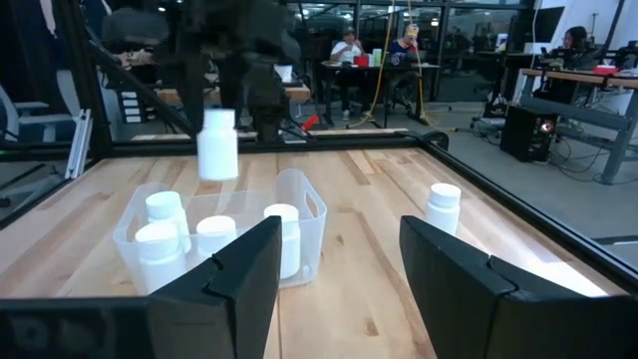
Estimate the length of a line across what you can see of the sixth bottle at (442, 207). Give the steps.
True span ≈ 4.1 cm
Opposite edges: (426, 204), (460, 211)
Apparent span = √((460 − 426)² + (211 − 204)²) = 35 px
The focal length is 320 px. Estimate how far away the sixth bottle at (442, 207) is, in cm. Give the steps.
Distance from the camera = focal length × true span ÷ apparent span = 320 × 4.1 ÷ 35 = 37.5 cm
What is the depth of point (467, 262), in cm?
7.2
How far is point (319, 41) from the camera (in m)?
4.145
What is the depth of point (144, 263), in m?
0.285
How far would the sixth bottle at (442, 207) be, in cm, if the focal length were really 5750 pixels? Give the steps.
Distance from the camera = focal length × true span ÷ apparent span = 5750 × 4.1 ÷ 35 = 673.6 cm
